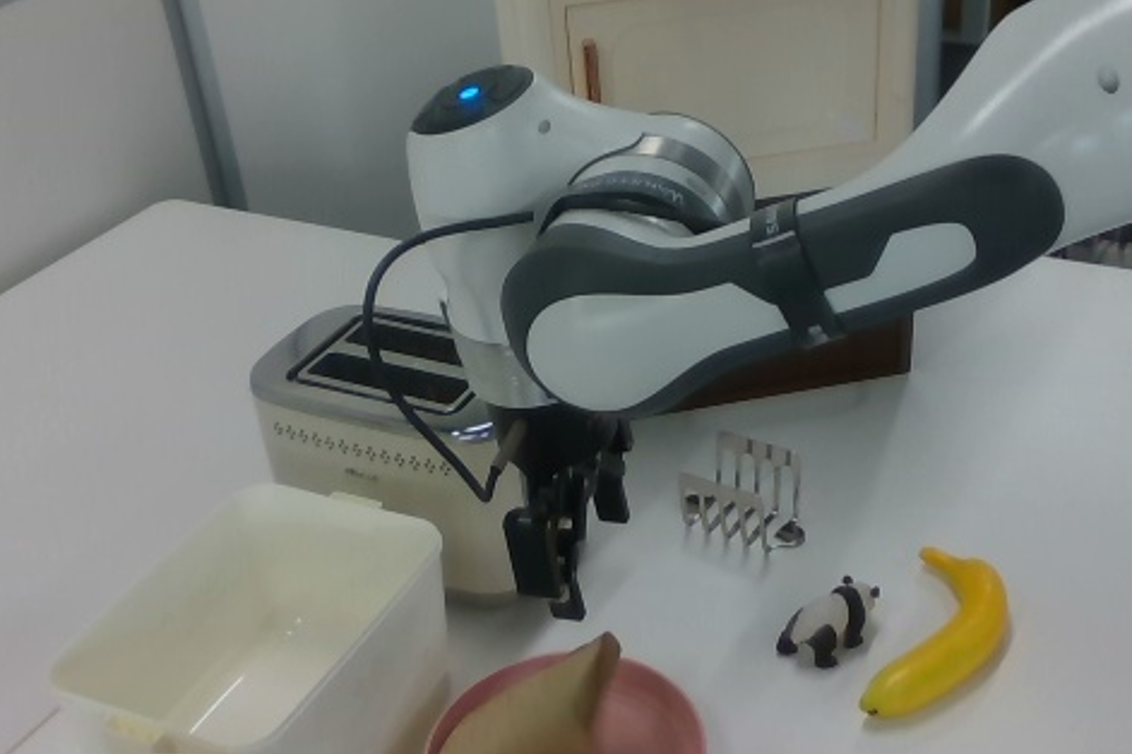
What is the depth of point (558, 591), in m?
0.88
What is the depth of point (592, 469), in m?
0.92
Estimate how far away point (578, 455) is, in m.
0.86
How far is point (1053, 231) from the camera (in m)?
0.62
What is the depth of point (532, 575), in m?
0.89
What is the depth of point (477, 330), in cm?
80.0
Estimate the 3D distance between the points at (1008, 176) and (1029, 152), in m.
0.01
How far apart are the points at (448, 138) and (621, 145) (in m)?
0.09
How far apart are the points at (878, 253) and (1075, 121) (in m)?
0.10
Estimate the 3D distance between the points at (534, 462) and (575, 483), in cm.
4.1
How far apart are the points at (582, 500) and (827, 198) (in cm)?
31.3
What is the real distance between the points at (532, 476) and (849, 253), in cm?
30.2
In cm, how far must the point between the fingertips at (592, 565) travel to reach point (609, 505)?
4.5
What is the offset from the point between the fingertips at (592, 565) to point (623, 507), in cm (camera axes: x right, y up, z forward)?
2.1, 3.6, 1.8
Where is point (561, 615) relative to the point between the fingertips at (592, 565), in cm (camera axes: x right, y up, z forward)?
-2.0, -2.6, -4.4
